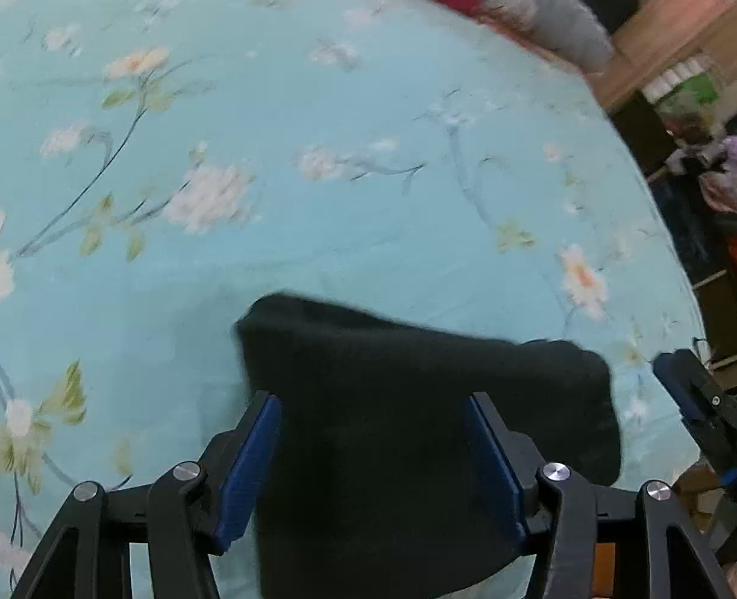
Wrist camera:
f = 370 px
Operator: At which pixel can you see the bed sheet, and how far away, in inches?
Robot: (x=320, y=199), 10.9 inches
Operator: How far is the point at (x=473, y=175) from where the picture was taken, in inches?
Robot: 14.9 inches
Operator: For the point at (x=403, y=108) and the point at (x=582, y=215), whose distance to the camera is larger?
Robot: the point at (x=582, y=215)
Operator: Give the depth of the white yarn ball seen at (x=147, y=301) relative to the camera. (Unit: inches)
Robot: The camera can't see the white yarn ball from here.
